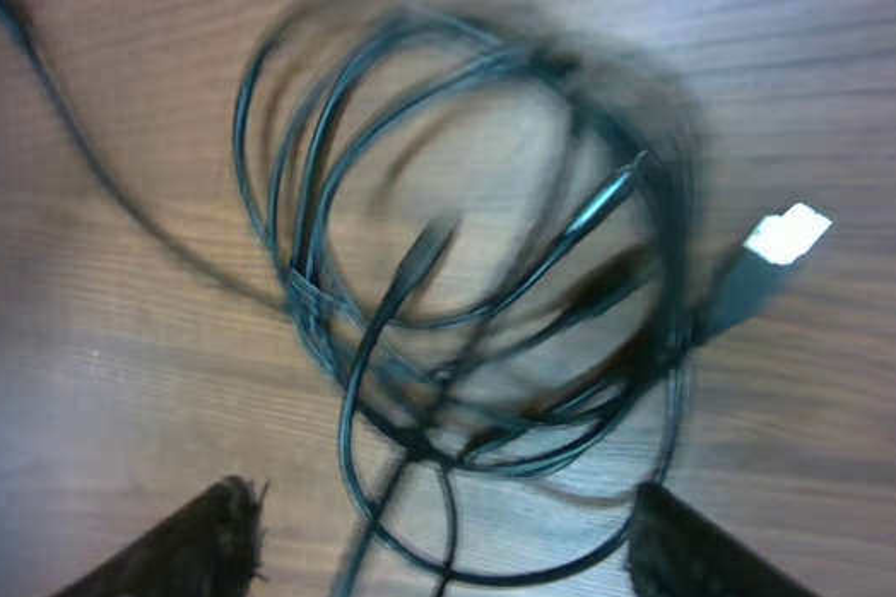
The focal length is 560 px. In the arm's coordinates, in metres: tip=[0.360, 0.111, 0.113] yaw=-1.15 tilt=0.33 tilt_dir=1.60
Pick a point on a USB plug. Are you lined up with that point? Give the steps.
USB plug: pixel (773, 248)
Where the gripper would land: (553, 307)
Offset right in the image ≈ 0.068 m
Offset up in the image ≈ 0.028 m
Image right, in the arm's axes = (cos(yaw), sin(yaw)) = (cos(-1.15), sin(-1.15)) = (0.408, -0.913)
Image up, in the arm's axes = (-sin(yaw), cos(yaw)) = (0.913, 0.408)
Move = offset right × image right + offset up × image up = 0.068 × (0.408, -0.913) + 0.028 × (0.913, 0.408) = (0.053, -0.051) m
Target = tip + move = (0.360, 0.111) + (0.053, -0.051) = (0.413, 0.060) m
Distance to move = √(0.053² + (-0.051)²) = 0.074 m
Lined up (within 0.02 m)? 0.074 ≥ 0.02, so no
